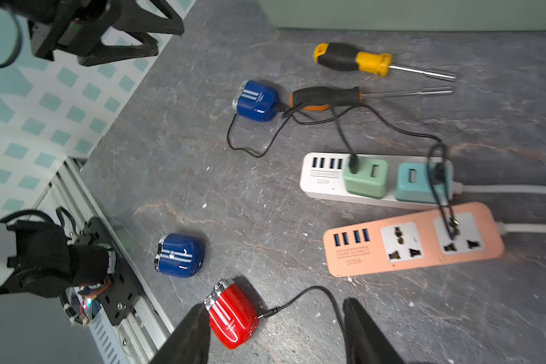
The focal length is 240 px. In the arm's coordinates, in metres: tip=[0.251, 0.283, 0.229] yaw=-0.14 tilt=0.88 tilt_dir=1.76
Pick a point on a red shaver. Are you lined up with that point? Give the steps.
Red shaver: at (231, 321)
Spot straight below the gripper: (341, 297)
Error right in the image ~ -0.127 m
Error up in the image ~ -0.028 m
Image right, in the arm's axes = (cos(yaw), sin(yaw)) = (cos(-0.14), sin(-0.14)) = (0.990, -0.140)
Image up, in the arm's axes = (-sin(yaw), cos(yaw)) = (0.140, 0.990)
Move = error right * image right + error up * image up = -0.127 * (0.990, -0.140) + (-0.028) * (0.140, 0.990) = (-0.130, -0.010) m
New position = tip + move = (0.251, 0.283) + (-0.130, -0.010) = (0.121, 0.273) m
Distance to move = sqrt((-0.130)**2 + (-0.010)**2) = 0.130 m
Lined up (within 0.02 m)? 0.130 >= 0.02, so no
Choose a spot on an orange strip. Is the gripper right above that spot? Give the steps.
Orange strip: at (413, 237)
Spot straight below the gripper: (341, 297)
Error right in the image ~ 0.079 m
Error up in the image ~ 0.056 m
Image right, in the arm's axes = (cos(yaw), sin(yaw)) = (cos(-0.14), sin(-0.14)) = (0.990, -0.140)
Image up, in the arm's axes = (-sin(yaw), cos(yaw)) = (0.140, 0.990)
Move = error right * image right + error up * image up = 0.079 * (0.990, -0.140) + 0.056 * (0.140, 0.990) = (0.086, 0.044) m
New position = tip + move = (0.251, 0.283) + (0.086, 0.044) = (0.337, 0.327) m
Distance to move = sqrt(0.086**2 + 0.044**2) = 0.097 m
Lined up (within 0.02 m)? 0.097 >= 0.02, so no
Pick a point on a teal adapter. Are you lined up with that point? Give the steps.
Teal adapter: at (417, 182)
Spot straight below the gripper: (341, 297)
Error right in the image ~ 0.083 m
Error up in the image ~ 0.092 m
Image right, in the arm's axes = (cos(yaw), sin(yaw)) = (cos(-0.14), sin(-0.14)) = (0.990, -0.140)
Image up, in the arm's axes = (-sin(yaw), cos(yaw)) = (0.140, 0.990)
Move = error right * image right + error up * image up = 0.083 * (0.990, -0.140) + 0.092 * (0.140, 0.990) = (0.095, 0.079) m
New position = tip + move = (0.251, 0.283) + (0.095, 0.079) = (0.346, 0.362) m
Distance to move = sqrt(0.095**2 + 0.079**2) = 0.124 m
Lined up (within 0.02 m)? 0.124 >= 0.02, so no
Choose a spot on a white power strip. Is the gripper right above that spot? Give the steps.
White power strip: at (322, 179)
Spot straight below the gripper: (341, 297)
Error right in the image ~ -0.008 m
Error up in the image ~ 0.125 m
Image right, in the arm's axes = (cos(yaw), sin(yaw)) = (cos(-0.14), sin(-0.14)) = (0.990, -0.140)
Image up, in the arm's axes = (-sin(yaw), cos(yaw)) = (0.140, 0.990)
Move = error right * image right + error up * image up = -0.008 * (0.990, -0.140) + 0.125 * (0.140, 0.990) = (0.010, 0.125) m
New position = tip + move = (0.251, 0.283) + (0.010, 0.125) = (0.261, 0.408) m
Distance to move = sqrt(0.010**2 + 0.125**2) = 0.125 m
Lined up (within 0.02 m)? 0.125 >= 0.02, so no
